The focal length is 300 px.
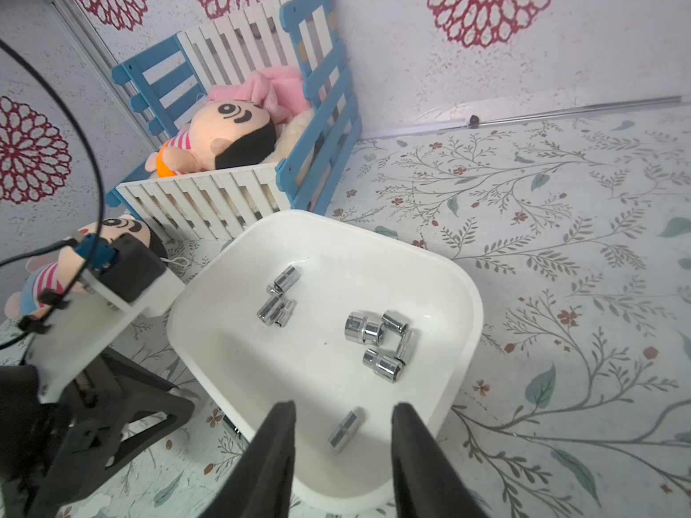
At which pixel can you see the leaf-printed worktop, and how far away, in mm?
(610, 312), 231 mm

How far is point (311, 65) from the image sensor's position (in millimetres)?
384

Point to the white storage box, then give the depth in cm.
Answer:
(268, 383), 27.1 cm

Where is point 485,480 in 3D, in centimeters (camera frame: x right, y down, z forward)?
(8.7, 12.8, 18.9)

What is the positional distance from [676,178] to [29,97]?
96.8 centimetres

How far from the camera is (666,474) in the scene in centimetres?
17.0

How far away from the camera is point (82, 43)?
592 mm

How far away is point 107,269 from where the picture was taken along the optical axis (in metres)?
0.183

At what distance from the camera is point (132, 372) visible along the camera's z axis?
0.223 meters

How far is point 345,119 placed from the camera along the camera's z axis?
0.484 meters

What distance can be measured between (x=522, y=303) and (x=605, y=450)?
0.101 m

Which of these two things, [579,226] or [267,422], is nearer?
[267,422]

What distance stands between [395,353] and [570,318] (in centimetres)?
13.8

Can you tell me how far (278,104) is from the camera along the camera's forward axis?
453 mm

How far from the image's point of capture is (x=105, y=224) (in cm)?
36.1

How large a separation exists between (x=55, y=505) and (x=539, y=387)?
30.1 centimetres

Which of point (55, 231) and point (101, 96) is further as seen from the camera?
point (101, 96)

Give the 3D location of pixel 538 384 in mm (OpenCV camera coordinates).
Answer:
(135, 82, 214)

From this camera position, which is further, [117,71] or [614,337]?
[117,71]
